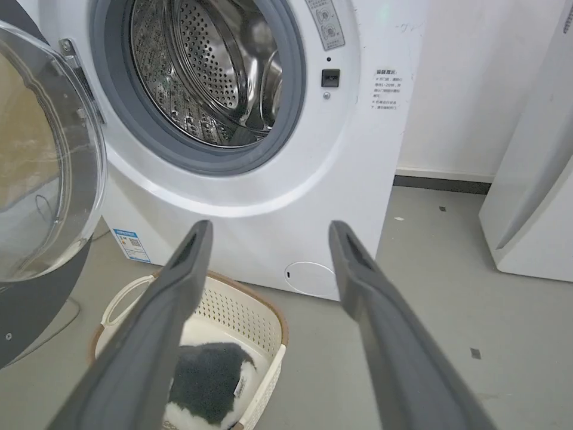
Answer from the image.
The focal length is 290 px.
Operator: Which one is more in the foreground, the white appliance at (571, 178) or the spot at pixel (365, 103)? Return JSON.
Robot: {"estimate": "spot at pixel (365, 103)"}
Operator: depth check: the spot at pixel (269, 81) vs the spot at pixel (375, 99), which is farther
Return JSON.
Robot: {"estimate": "spot at pixel (269, 81)"}
Operator: depth of the spot at pixel (240, 286)
(Unit: mm) Return JSON.
Robot: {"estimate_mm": 531}
Operator: Check the photo: how much farther is the spot at pixel (62, 352) than the spot at pixel (339, 119)? (Unit: mm) Return JSON.
Robot: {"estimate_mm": 193}
Operator: Estimate the distance from the camera to the spot at pixel (363, 159). (Unit: mm) Return JSON.
Robot: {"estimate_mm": 413}
